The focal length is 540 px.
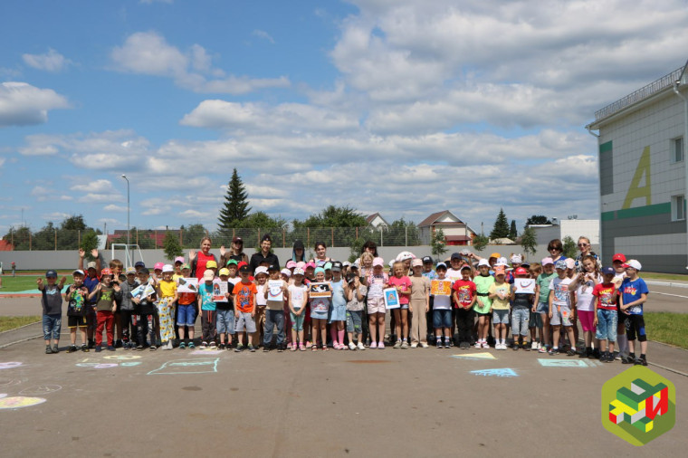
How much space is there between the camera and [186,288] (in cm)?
1053

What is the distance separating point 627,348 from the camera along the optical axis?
8797mm

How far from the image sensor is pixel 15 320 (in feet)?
47.1

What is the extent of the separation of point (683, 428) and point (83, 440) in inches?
231

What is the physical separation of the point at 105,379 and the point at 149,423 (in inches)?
98.7

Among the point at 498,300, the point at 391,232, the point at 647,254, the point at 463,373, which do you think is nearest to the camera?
the point at 463,373

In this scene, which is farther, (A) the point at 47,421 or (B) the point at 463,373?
(B) the point at 463,373

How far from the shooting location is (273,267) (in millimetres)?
10727

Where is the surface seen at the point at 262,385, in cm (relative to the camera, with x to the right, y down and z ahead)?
(-110, 211, 722)

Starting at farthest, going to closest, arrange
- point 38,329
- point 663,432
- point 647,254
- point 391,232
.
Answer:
1. point 391,232
2. point 647,254
3. point 38,329
4. point 663,432

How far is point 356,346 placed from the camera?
402 inches

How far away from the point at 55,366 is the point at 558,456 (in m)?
7.73

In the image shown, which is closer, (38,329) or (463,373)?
(463,373)

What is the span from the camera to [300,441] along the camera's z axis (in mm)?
5035

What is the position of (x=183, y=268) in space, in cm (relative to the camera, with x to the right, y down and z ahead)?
(-344, 84, 1145)

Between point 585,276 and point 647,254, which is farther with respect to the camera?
point 647,254

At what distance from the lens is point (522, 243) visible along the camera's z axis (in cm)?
5494

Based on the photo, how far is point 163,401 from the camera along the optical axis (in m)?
6.47

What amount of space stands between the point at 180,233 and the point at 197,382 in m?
44.0

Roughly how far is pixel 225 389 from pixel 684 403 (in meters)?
5.56

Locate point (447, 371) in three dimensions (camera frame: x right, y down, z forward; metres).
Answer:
(1.55, 2.14, 8.03)

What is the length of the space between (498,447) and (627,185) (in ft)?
131

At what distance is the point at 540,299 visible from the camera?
9.92m
